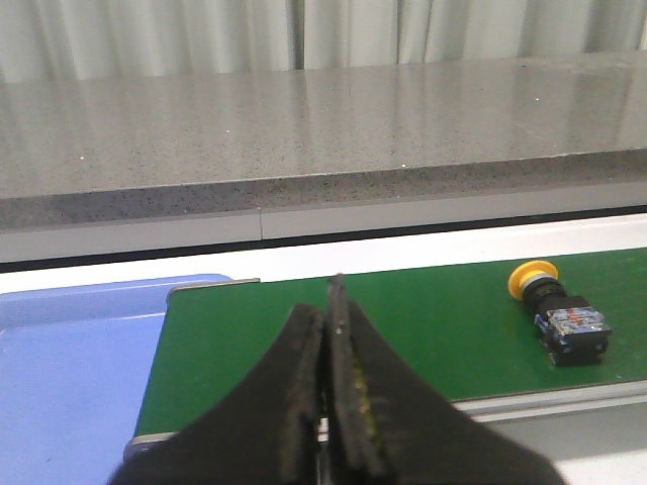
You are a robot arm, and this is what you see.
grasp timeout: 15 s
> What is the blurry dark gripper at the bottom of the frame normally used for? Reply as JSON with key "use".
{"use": "grasping and holding objects"}
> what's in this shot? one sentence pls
A green tray-like surface with a black and yellow object on its right side, a blue area to the left, and a speckled grey slab behind.
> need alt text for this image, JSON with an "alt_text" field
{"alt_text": "Black and yellow item resting on a green surface beside a blue one, in front of a grey speckled slab"}
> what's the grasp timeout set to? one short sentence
The grasp timeout is 15 s.
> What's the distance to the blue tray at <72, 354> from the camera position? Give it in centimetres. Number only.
45.9
